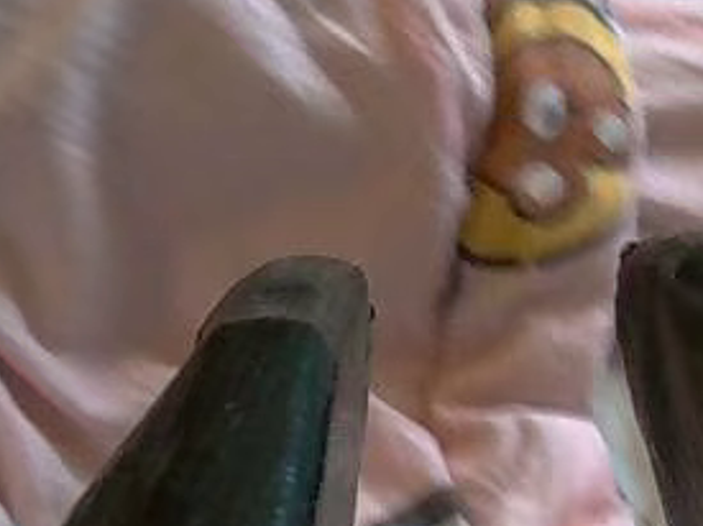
(1) Say which is more distant from the camera: the point at (x=492, y=524) or the point at (x=658, y=1).
a: the point at (x=492, y=524)
b: the point at (x=658, y=1)
Solution: b: the point at (x=658, y=1)
(2) Quick one: depth of the point at (x=389, y=111)?
a: 25.3 cm
b: 4.1 cm
c: 13.8 cm
d: 7.5 cm
Solution: a: 25.3 cm
(3) Give an estimate of the distance between the point at (x=410, y=348) and the point at (x=658, y=1).
a: 7.6 cm
b: 14.9 cm
Solution: b: 14.9 cm
(4) Find the distance between the point at (x=300, y=16) and the camera.
a: 24.7 cm
b: 14.0 cm
Solution: a: 24.7 cm
